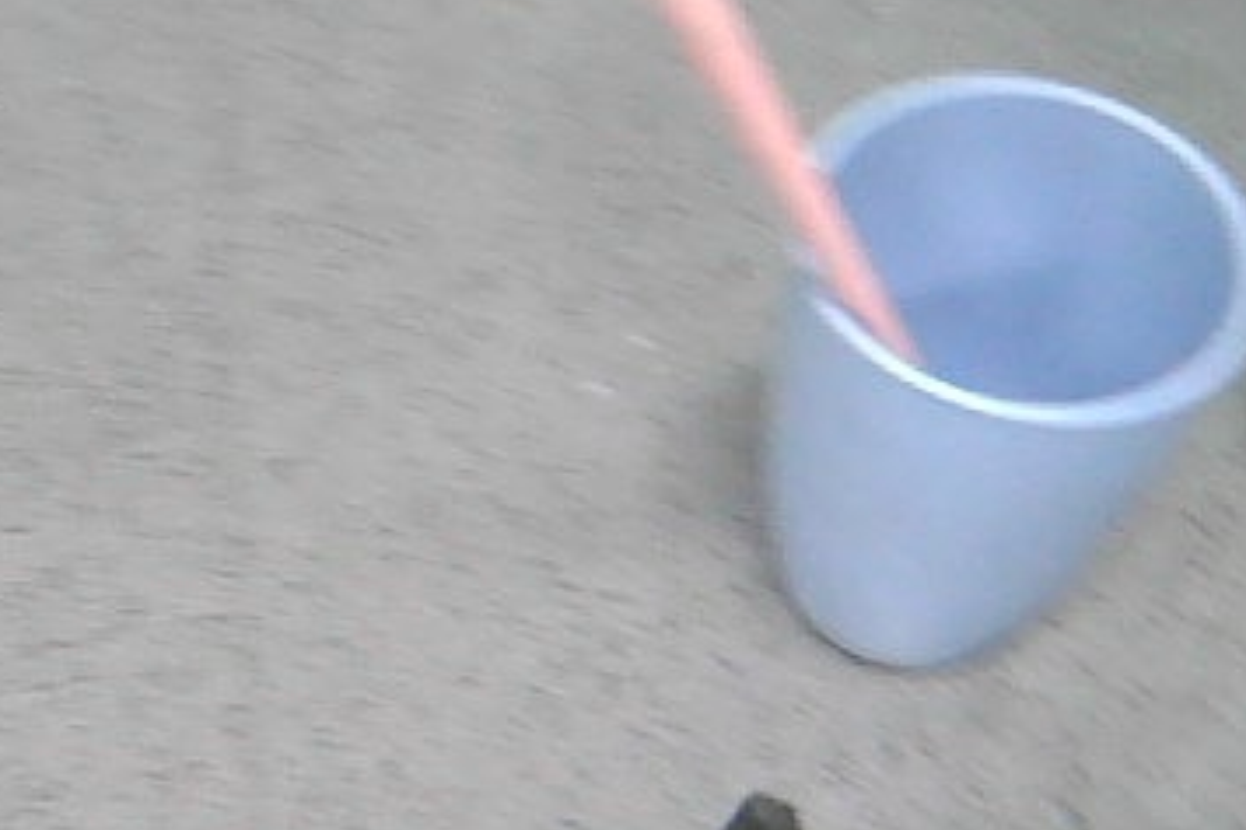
Operator: How wide is the cup located at (1079, 271) from the gripper's point of view? Use a full sentence.
Robot: The cup located at (1079, 271) is approximately 6.9 cm in width.
Operator: please estimate depth for the cup located at (1079, 271)
Use a full sentence.
Robot: In this image, the depth of the cup located at (1079, 271) is roughly 33.6 cm.
Operator: What would a ruler say the cup located at (1079, 271) is, lengthwise? Use a full sentence.
Robot: Tip to tip, the cup located at (1079, 271) measures about 11.3 cm.
